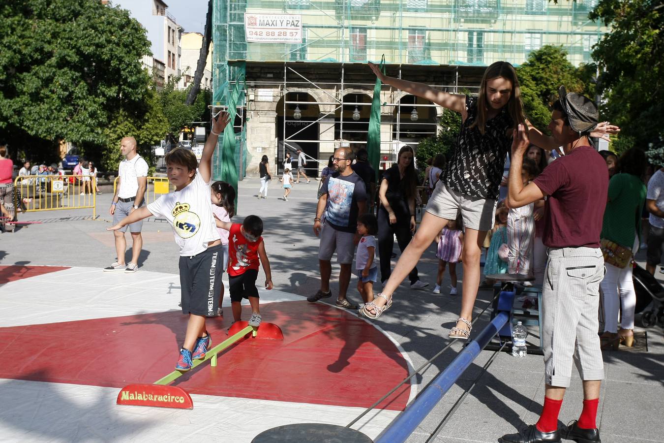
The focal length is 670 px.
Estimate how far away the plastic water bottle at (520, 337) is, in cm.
595.7
